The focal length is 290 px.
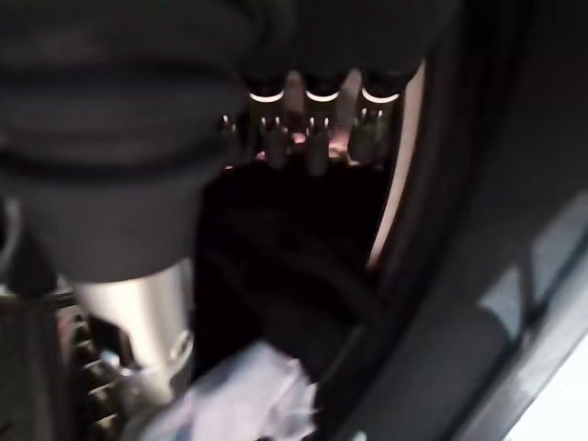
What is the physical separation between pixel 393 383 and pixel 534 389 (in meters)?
0.075

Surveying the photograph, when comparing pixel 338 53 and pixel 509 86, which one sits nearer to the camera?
pixel 338 53

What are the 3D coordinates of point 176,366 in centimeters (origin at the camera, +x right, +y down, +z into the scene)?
(-3.3, 4.2, 9.4)

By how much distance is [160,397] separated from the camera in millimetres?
100

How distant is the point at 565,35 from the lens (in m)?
0.109

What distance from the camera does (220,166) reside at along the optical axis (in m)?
0.064

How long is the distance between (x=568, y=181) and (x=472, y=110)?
0.175ft

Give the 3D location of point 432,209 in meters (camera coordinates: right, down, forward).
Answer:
(0.070, -0.012, 0.134)

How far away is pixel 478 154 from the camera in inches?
4.95

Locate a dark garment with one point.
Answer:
(275, 248)

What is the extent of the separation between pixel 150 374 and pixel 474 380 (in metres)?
0.168

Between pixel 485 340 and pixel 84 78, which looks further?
pixel 485 340

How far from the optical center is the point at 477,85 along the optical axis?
0.392 feet

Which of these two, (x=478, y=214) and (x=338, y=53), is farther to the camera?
(x=478, y=214)

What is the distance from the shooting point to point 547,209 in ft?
0.432

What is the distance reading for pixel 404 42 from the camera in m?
0.068

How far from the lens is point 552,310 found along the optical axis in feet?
0.478

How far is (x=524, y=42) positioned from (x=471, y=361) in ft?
0.498
